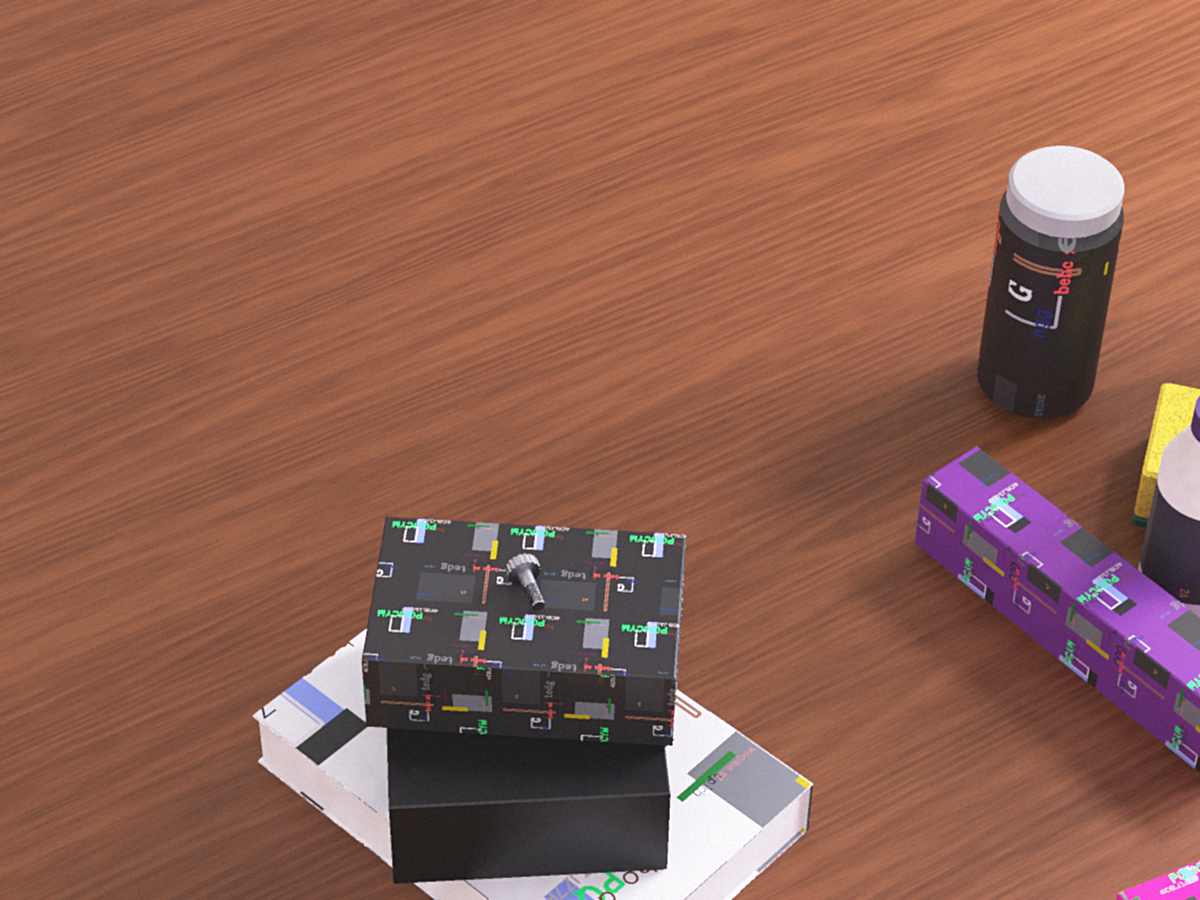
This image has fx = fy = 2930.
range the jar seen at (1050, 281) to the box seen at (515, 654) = 0.37 metres
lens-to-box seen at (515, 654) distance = 1.22 metres
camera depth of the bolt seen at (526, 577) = 1.24 metres
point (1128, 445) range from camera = 1.50 metres
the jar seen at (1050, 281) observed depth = 1.44 metres
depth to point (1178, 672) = 1.33 metres
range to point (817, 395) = 1.52 metres
